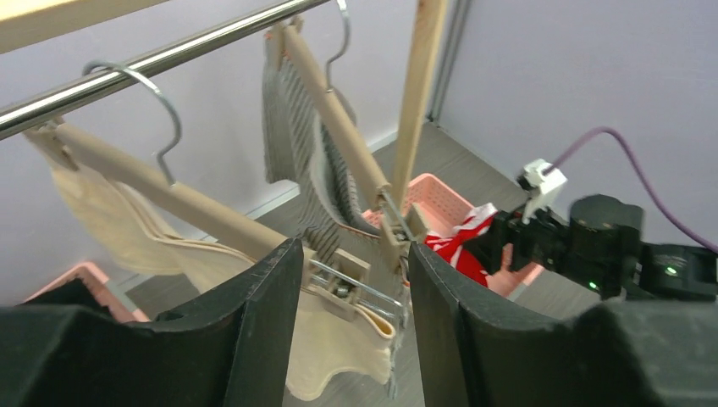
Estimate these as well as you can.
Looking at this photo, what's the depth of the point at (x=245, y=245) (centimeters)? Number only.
21.9
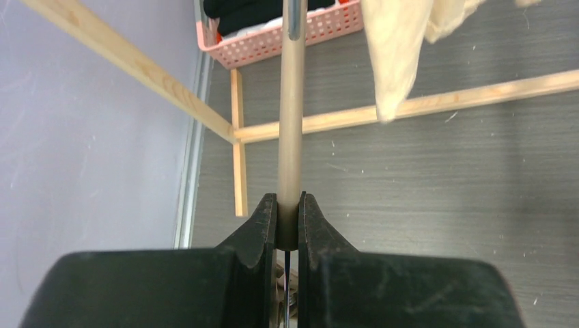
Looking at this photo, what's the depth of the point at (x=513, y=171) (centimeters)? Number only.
41.9
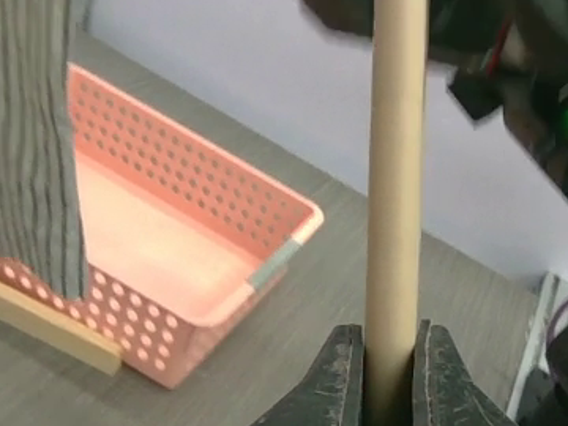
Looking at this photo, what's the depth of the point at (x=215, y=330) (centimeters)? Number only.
50.4
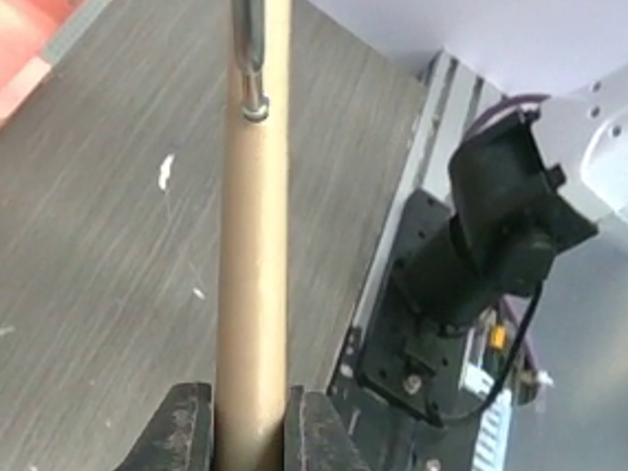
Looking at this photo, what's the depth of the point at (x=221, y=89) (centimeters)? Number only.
69.4
